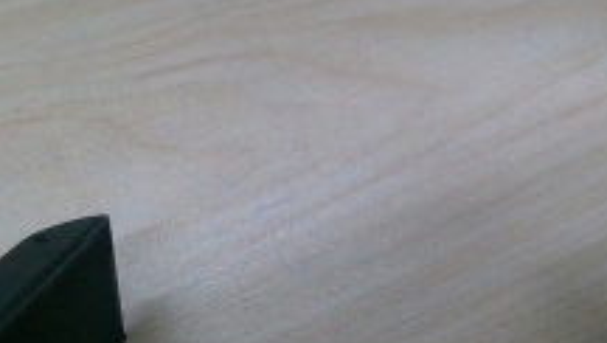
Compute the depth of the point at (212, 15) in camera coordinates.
14.1 cm.
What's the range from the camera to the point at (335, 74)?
13.2 cm.
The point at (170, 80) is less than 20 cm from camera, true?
Yes.
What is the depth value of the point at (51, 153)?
12.3 cm.
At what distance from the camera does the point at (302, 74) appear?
13.2 cm.
